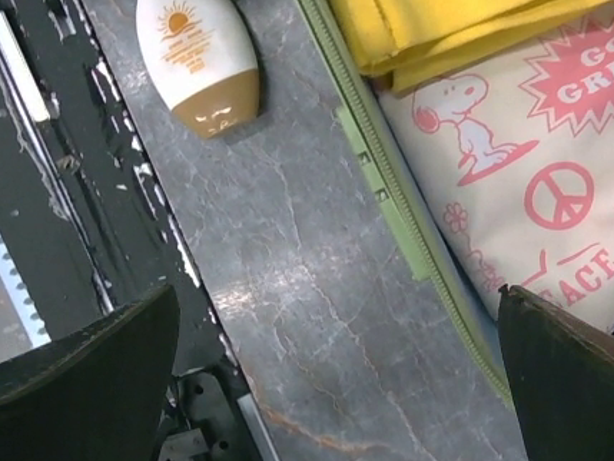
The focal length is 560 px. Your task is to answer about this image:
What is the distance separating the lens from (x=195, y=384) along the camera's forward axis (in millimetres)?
362

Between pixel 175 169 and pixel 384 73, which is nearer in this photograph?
pixel 384 73

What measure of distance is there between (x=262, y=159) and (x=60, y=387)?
25.8 centimetres

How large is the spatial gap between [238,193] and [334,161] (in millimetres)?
62

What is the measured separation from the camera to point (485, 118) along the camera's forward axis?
242mm

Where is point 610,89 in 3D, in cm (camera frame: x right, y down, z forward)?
(12.9, -6.0, 22.8)

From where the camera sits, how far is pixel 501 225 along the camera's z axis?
245 mm

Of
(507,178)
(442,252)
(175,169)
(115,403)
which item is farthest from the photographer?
(175,169)

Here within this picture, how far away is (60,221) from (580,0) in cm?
31.7

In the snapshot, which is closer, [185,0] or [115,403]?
[115,403]

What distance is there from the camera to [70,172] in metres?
0.362

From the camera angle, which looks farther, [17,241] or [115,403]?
[17,241]

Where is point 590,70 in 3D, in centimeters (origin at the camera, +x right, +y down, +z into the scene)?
(12.1, -6.8, 23.0)

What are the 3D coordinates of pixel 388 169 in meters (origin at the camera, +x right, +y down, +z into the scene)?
(0.030, -0.022, 0.205)

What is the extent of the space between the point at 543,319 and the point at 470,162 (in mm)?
144

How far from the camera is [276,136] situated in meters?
0.335

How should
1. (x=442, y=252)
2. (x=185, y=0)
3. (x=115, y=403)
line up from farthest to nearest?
1. (x=185, y=0)
2. (x=442, y=252)
3. (x=115, y=403)

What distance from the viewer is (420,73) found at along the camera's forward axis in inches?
9.62

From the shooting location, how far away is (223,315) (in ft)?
1.177

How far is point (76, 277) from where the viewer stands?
36.9cm

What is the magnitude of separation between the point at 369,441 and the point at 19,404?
30.8cm

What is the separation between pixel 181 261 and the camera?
0.358 meters

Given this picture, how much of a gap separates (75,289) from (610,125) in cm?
32.4
